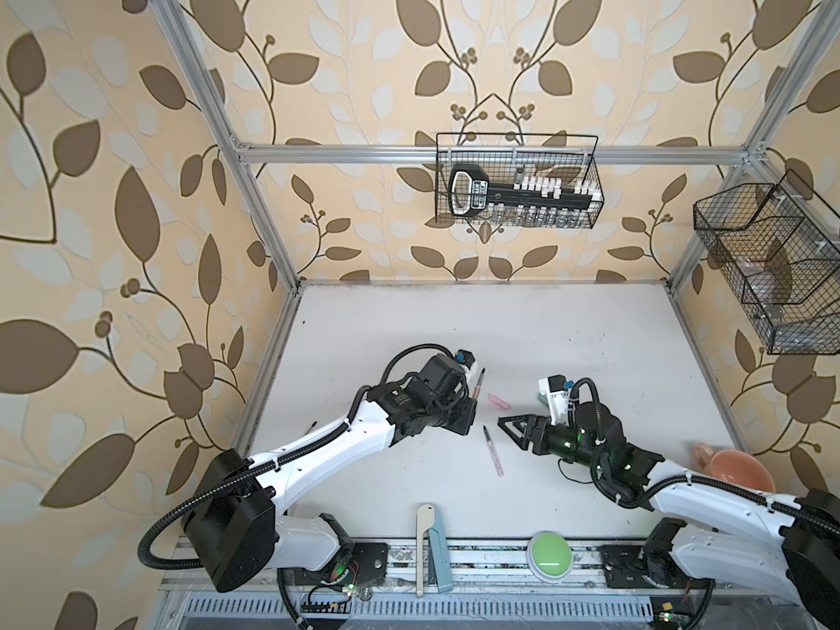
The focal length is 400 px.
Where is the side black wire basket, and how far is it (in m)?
(800, 273), 0.762 m
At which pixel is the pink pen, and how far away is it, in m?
(496, 459), 0.883 m
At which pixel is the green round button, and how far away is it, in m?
(549, 558), 0.741 m
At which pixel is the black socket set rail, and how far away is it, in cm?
(471, 191), 84.7 cm
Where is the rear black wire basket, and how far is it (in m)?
(483, 180), 0.828 m
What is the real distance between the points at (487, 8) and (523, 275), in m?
0.673
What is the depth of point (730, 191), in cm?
83.4
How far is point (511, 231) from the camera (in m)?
1.122
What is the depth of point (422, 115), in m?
0.875
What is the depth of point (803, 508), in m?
0.452
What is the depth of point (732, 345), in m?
1.011
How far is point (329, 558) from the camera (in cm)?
63.1
